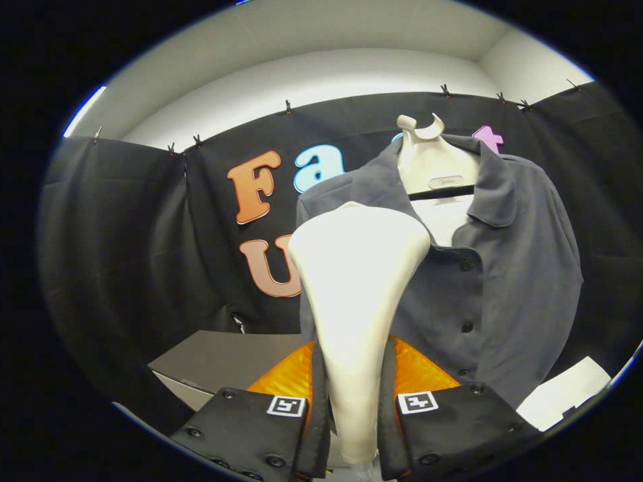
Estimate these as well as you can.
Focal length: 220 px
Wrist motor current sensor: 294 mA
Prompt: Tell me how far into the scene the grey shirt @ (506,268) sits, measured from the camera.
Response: 21.7 centimetres

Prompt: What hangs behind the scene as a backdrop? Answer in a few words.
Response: Black fabric curtains

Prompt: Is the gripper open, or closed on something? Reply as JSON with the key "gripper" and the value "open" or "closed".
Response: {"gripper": "closed"}

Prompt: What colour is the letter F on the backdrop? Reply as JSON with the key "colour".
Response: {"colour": "orange"}

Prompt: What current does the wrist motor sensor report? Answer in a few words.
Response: 294 mA

